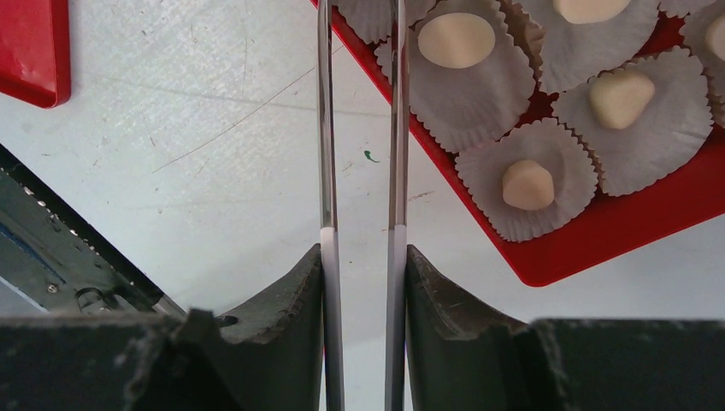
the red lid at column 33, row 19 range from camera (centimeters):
22.8
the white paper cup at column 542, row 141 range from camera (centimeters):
21.6
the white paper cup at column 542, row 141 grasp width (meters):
0.070
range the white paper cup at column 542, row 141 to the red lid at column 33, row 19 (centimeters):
32.2
